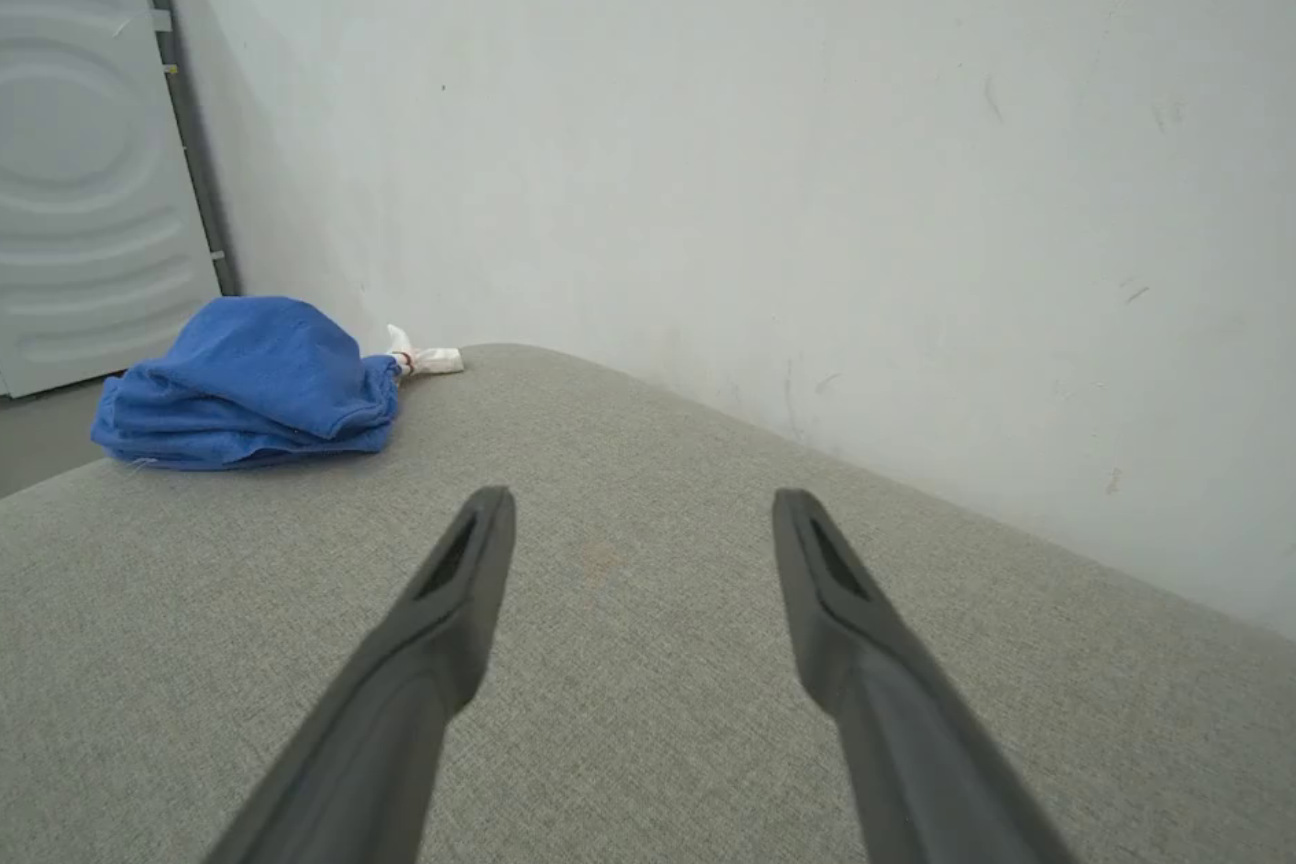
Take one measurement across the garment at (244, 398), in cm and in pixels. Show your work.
True size ≈ 10.4 cm
Endpoints: (244, 298), (244, 466)
Size in the image = 466 - 298 = 168 px
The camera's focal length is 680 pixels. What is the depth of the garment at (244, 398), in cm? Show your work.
Depth = focal length · true size / size in the image = 680 · 10.4 / 168 = 42.1 cm
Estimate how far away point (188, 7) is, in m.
1.251
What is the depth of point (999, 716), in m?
0.257
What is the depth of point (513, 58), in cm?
70.5
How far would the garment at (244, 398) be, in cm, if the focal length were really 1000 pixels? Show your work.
Depth = focal length · true size / size in the image = 1000 · 10.4 / 168 = 61.9 cm
